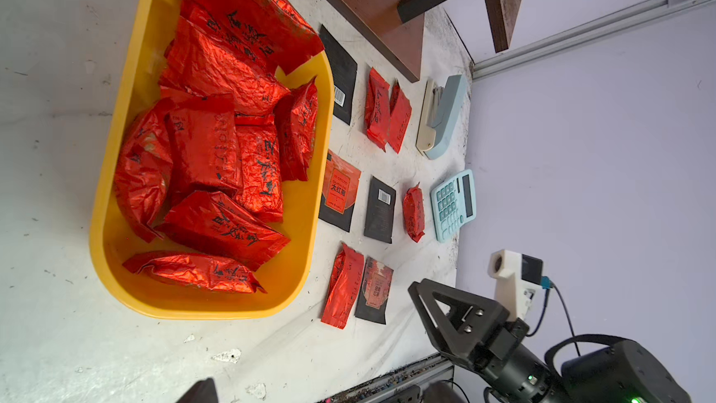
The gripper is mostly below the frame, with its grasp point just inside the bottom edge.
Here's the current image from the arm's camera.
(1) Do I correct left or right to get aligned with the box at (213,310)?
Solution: left
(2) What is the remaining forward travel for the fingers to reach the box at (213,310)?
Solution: 3.7 inches
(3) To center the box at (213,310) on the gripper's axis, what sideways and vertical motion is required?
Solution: 3.1 inches left, 1.8 inches down
